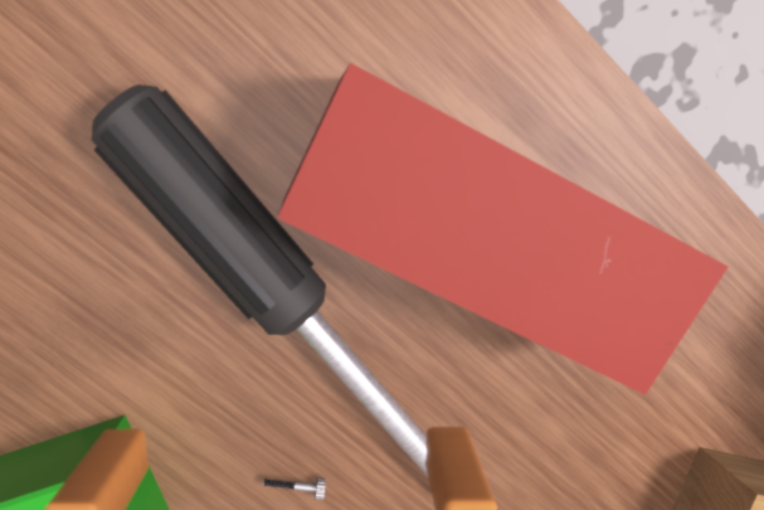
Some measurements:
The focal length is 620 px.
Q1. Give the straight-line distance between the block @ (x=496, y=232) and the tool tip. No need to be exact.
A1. 0.08m

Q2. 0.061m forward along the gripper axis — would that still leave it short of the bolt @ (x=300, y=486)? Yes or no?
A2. Yes

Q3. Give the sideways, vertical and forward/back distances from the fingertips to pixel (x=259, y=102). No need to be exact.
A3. Left by 0.02m, up by 0.05m, forward by 0.10m

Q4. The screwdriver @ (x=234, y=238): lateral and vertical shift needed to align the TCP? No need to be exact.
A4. Left by 0.02m, up by 0.02m

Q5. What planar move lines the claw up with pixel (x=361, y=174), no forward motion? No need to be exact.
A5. Right by 0.01m, up by 0.04m

